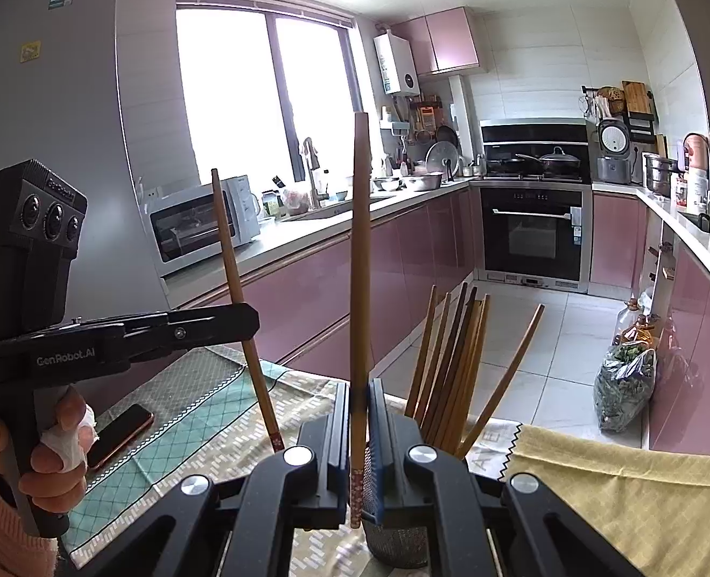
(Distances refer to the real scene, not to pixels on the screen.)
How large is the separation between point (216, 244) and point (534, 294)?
2.037 m

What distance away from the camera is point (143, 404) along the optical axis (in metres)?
0.469

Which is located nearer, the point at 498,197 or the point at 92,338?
the point at 92,338

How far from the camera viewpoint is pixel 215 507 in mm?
61

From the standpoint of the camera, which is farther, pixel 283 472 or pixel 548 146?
pixel 548 146

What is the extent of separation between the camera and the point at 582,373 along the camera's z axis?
50.55 inches

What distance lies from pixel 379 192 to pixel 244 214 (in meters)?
1.162

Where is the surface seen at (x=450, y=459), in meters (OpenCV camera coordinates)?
(0.024, 0.043, 0.073)

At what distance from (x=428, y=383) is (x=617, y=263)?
228.4cm

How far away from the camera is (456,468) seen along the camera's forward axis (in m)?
0.069

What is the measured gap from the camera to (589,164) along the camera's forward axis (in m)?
1.854

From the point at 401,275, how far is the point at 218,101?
1.329 meters

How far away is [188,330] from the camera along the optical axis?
13.5 centimetres

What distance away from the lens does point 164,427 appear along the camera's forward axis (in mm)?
412

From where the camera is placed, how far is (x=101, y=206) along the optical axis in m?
0.527

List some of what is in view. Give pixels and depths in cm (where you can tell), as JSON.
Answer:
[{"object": "yellow cloth", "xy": [649, 508]}, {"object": "phone", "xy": [120, 434], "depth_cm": 38.8}, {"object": "metal mesh holder", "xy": [398, 544]}, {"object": "patterned tablecloth", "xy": [181, 423], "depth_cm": 41.9}]

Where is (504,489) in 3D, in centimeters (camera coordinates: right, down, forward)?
(3.6, 4.7, 6.2)

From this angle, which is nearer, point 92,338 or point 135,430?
point 92,338
